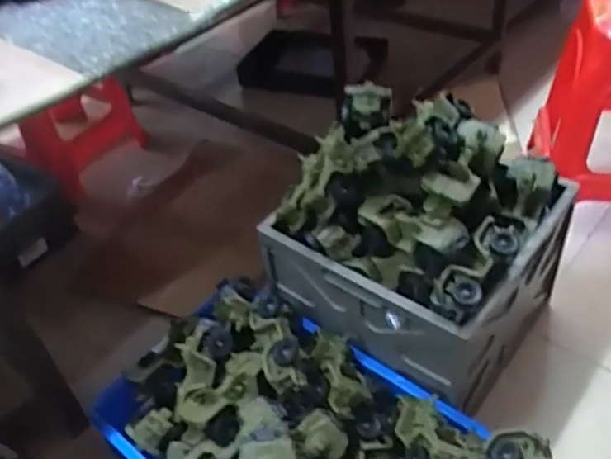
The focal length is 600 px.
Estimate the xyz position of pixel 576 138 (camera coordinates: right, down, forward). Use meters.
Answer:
(0.620, -0.208, 1.365)

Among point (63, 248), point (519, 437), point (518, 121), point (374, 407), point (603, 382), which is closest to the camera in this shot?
point (519, 437)

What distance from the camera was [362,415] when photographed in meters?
0.96

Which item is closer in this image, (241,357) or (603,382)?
(241,357)

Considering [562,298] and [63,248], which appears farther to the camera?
[63,248]

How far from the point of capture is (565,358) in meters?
1.20

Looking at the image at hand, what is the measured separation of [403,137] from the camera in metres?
0.96

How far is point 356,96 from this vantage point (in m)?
0.97

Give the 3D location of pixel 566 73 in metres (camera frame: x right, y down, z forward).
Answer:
(0.642, -0.382, 1.467)

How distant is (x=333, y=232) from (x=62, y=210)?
76.5 cm

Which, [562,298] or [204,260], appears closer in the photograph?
[562,298]

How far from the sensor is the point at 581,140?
4.494 ft

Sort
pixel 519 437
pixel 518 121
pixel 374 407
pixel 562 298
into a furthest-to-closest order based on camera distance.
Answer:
1. pixel 518 121
2. pixel 562 298
3. pixel 374 407
4. pixel 519 437

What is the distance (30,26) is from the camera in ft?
3.01

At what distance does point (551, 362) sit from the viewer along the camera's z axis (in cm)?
120.4

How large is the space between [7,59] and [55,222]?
0.73 meters

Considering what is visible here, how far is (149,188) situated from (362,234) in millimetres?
946

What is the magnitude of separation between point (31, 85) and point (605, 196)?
1245 millimetres

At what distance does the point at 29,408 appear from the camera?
114.7cm

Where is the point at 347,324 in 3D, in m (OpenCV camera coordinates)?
(0.076, 0.173, 1.084)

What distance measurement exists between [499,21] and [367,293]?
1417mm

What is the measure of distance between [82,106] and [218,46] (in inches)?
19.71

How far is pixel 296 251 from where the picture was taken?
1034 millimetres
